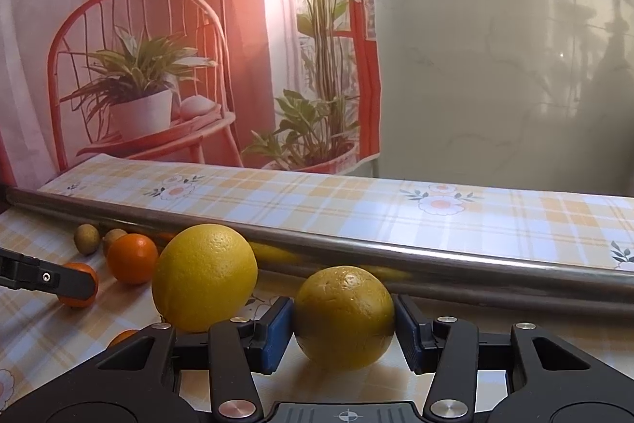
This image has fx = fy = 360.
> Test: the dull yellow citrus width greater than 0.02 meters?
A. No B. Yes
B.
> How far away from the viewer does the steel tube sit?
A. 0.173 meters B. 0.100 meters
A.
> depth from camera for the dull yellow citrus
A. 0.201 meters B. 0.120 meters
B.
